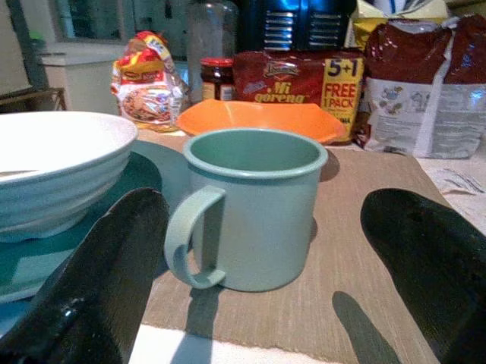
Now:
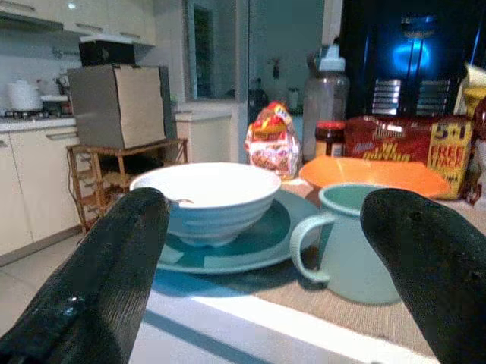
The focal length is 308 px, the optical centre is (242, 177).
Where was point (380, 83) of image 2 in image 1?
[272, 14]
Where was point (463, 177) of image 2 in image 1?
[354, 118]
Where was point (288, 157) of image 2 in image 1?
[169, 102]
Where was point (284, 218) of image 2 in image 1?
[153, 181]
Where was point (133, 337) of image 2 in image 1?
on the gripper
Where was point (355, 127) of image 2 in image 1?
[244, 64]
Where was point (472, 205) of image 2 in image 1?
[363, 147]
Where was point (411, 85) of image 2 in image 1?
[303, 18]
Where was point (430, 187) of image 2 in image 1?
[325, 131]
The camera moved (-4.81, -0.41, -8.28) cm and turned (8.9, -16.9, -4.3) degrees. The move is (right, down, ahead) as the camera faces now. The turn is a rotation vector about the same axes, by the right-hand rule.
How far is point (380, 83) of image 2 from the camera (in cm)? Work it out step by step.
Same point in image 1: (272, 14)
Lens distortion: small
With the camera's turn undone = (272, 14) rotated by (-8.9, 16.9, 4.3) degrees = (375, 67)
Disparity in y = 67 - 83 = -16 px
Pixels from centre = 67 - 177 = -110 px
Depth = (focal length * move down - pixels from centre * move ahead) / disparity = (308 * (-0.41) - (-110) * (-8.28)) / (-16) = (-126.28 - 910.8) / (-16) = -1037.08 / (-16) = 64.8 cm
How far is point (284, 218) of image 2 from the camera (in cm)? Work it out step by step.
Same point in image 1: (153, 181)
Lens distortion: small
With the camera's turn undone = (153, 181) rotated by (-8.9, 16.9, 4.3) degrees = (244, 225)
Disparity in x = 244 - 284 = -40 px
Pixels from centre = 244 - 242 = 2 px
Depth = (focal length * move right - pixels from centre * move ahead) / disparity = (308 * (-4.81) - 2 * (-8.28)) / (-40) = (-1481.48 - (-16.56)) / (-40) = -1464.92 / (-40) = 36.6 cm
